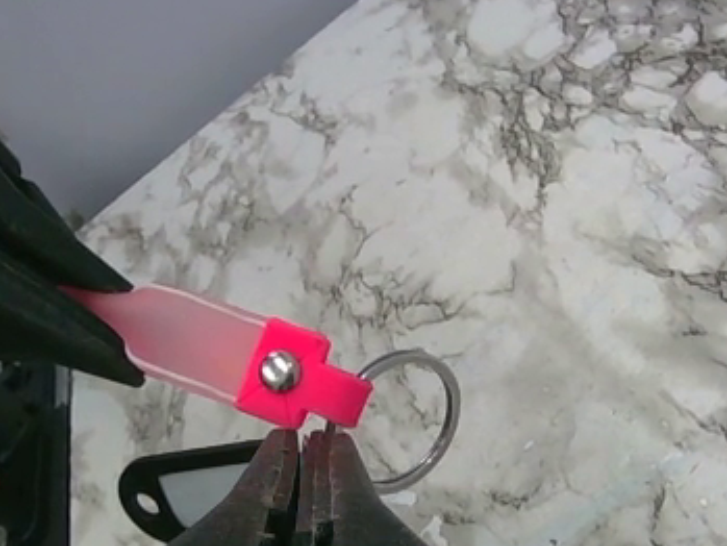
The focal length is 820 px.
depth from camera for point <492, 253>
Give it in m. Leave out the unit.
0.366
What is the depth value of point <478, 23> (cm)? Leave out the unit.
52.5
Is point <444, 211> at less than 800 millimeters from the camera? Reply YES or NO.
YES
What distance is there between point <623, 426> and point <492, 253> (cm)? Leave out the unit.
11.8
